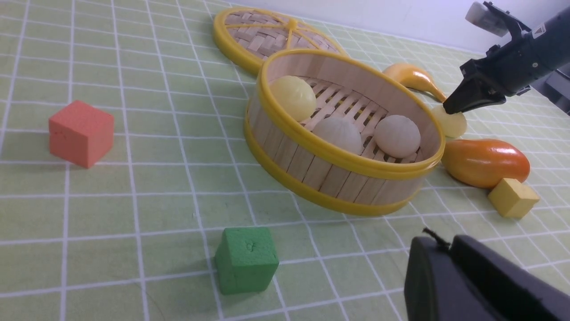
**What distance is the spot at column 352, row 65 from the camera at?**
approximately 53.8 cm

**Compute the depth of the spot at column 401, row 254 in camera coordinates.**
approximately 37.8 cm

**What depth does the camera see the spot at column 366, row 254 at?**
approximately 36.4 cm

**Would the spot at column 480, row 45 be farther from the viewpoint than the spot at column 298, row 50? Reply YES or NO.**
YES

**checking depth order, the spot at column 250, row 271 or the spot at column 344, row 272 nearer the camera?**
the spot at column 250, row 271

